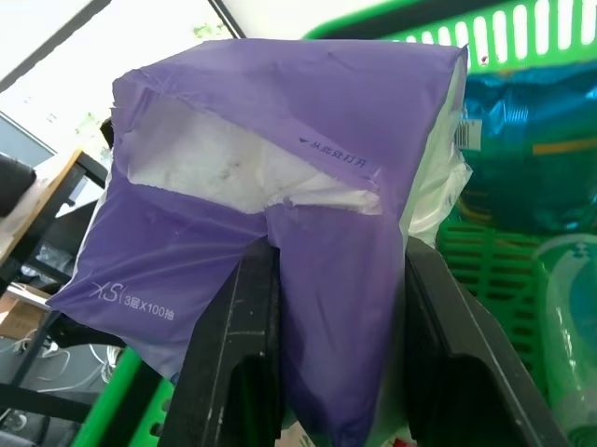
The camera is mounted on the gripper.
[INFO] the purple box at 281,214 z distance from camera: 2.9 in.
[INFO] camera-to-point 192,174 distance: 4.1 in.
